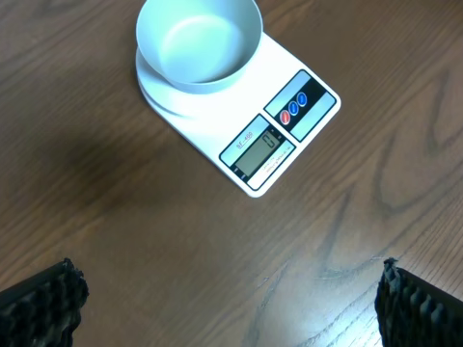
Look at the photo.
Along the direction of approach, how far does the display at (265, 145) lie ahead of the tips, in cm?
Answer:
24.7 cm forward.
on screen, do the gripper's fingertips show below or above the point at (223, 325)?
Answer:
In the 2D image, the gripper's fingertips are above the point at (223, 325).
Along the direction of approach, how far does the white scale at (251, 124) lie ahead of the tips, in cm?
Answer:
25.8 cm forward.
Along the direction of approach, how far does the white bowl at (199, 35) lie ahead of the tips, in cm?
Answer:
30.5 cm forward.
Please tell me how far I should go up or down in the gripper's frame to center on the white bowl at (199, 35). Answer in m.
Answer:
The up/down move of the end effector in its own frame that lines it up with the white bowl at (199, 35) is 0.058 m up.
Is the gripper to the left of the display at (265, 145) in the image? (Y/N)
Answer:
Y.
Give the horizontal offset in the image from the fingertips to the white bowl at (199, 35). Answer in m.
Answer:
Looks like 0.037 m to the left.
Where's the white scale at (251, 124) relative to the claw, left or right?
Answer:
Right, that's it.
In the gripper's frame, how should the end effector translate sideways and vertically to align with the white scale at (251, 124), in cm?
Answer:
Move 2.0 cm to the right and 3.0 cm down.
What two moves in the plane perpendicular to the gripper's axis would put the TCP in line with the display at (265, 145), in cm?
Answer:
To center the display at (265, 145) on the tool axis, the gripper moves 3.5 cm to the right and 5.0 cm down.
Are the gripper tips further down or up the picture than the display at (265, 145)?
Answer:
The gripper tips are further down in the picture.
